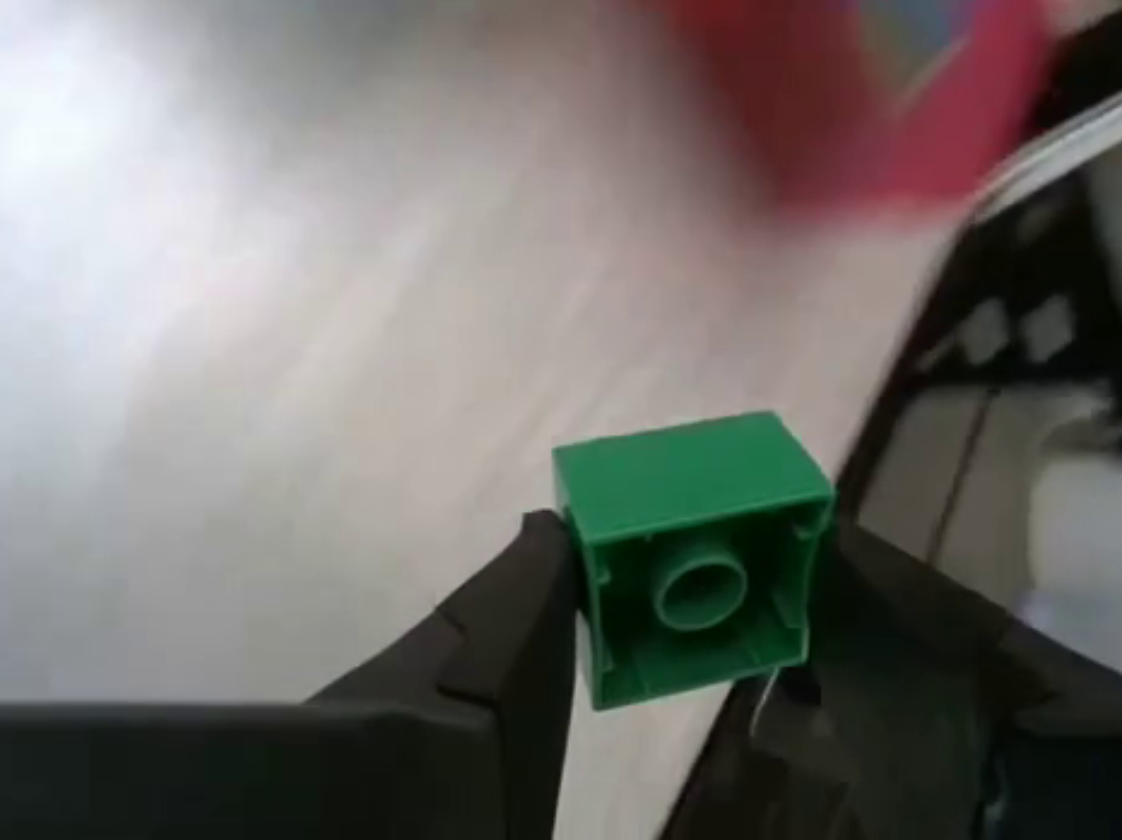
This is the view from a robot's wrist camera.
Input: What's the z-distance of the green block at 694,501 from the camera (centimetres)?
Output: Maybe 9.2 centimetres.
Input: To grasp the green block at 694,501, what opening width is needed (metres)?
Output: My estimate is 0.029 metres.
